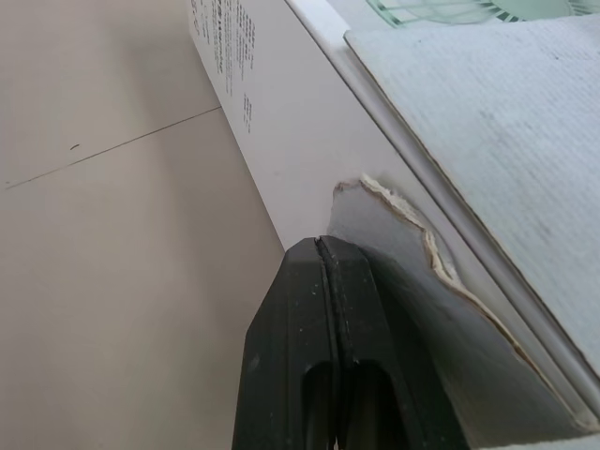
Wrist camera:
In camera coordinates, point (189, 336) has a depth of 5 inches.
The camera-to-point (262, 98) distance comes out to 5 inches.
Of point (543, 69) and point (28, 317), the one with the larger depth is point (28, 317).
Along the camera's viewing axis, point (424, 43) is 3 inches out.
